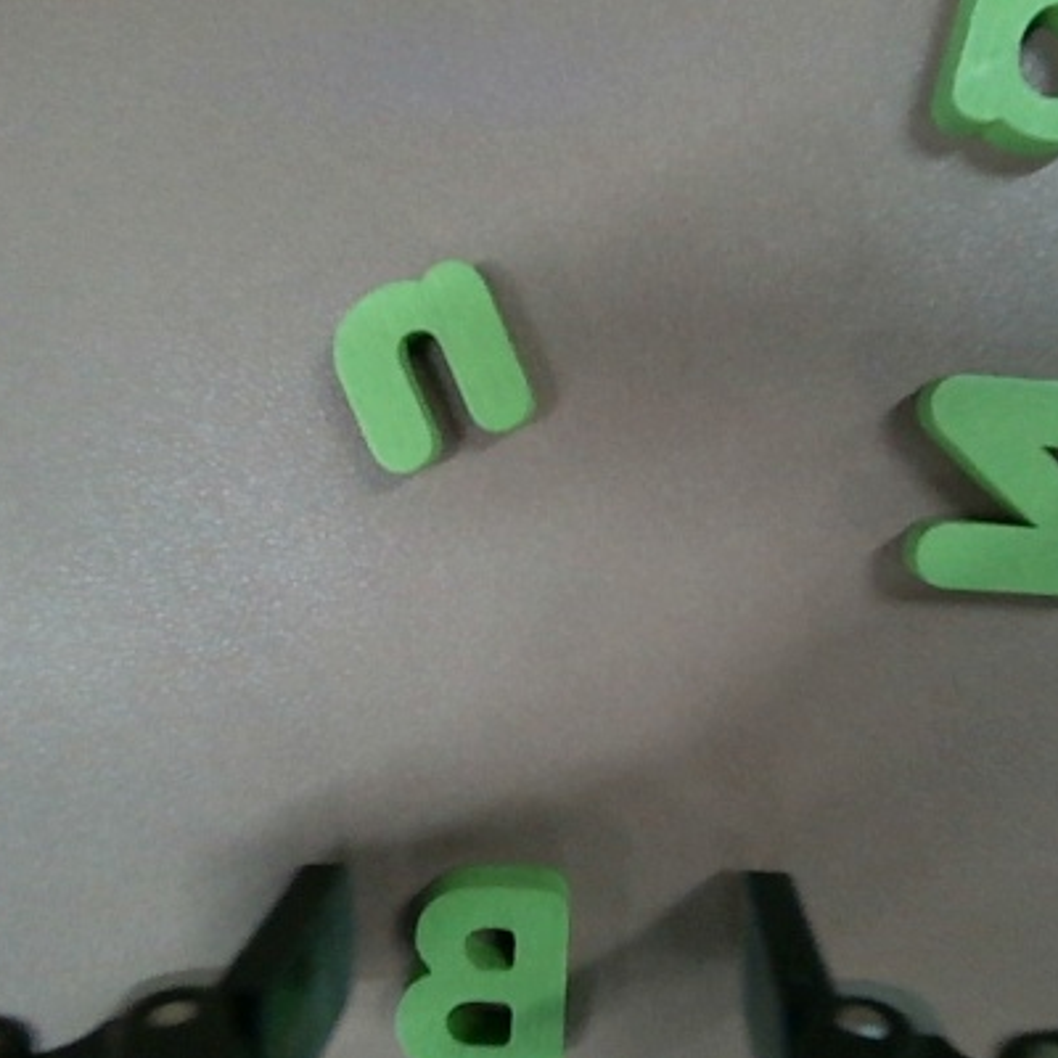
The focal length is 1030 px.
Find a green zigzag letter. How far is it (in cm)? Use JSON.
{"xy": [998, 427], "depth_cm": 14.0}
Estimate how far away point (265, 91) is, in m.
0.14
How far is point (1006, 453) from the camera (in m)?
0.14
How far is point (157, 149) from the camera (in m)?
0.14
